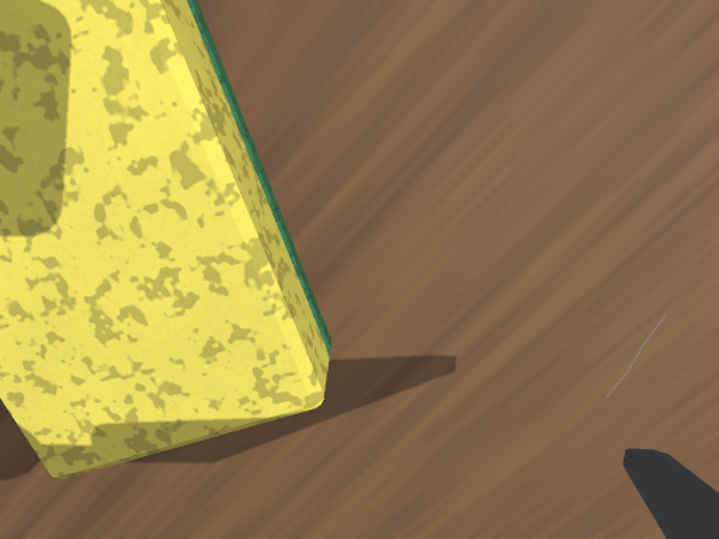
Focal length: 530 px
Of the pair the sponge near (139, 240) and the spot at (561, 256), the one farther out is the spot at (561, 256).
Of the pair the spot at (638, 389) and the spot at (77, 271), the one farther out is the spot at (638, 389).
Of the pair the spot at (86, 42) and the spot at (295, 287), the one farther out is the spot at (295, 287).
